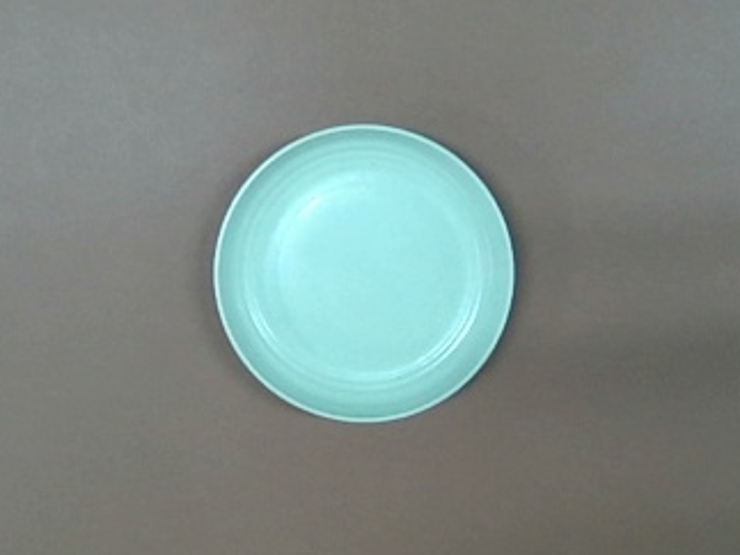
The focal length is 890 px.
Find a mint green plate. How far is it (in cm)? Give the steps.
Pixel: (363, 260)
Opposite edges: (216, 274), (514, 274)
Span in the image = 514 - 216 = 298 px
Real span: about 19.9 cm
Distance = focal length * real span / span in the image = 890 * 19.9 / 298 = 59.4 cm
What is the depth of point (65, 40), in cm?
59.6
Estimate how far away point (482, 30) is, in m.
0.594
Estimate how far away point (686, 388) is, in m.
0.629
